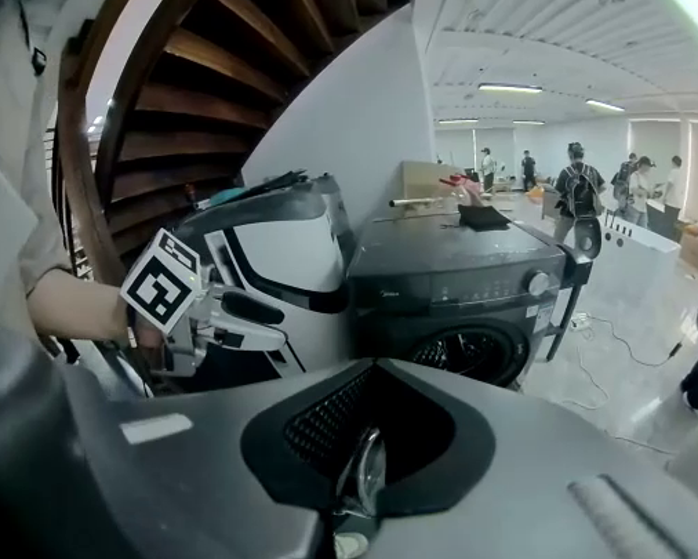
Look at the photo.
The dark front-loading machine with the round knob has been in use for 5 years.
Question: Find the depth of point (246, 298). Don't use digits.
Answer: twenty-eight centimetres

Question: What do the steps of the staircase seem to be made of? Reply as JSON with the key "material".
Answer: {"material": "wood"}

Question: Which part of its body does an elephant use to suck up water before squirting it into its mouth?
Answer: An elephant uses its trunk to suck up water.

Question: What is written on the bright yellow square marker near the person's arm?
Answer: The square marker is not yellow; it is white with a black pattern.

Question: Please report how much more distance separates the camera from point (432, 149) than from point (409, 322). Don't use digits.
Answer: ninety-two centimetres

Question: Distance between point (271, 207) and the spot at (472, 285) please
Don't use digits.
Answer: sixty-two centimetres

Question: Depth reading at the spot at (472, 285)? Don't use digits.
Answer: forty-four centimetres

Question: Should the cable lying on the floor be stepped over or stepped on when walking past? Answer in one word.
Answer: Over

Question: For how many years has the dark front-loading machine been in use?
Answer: It has been in use for 5 years.

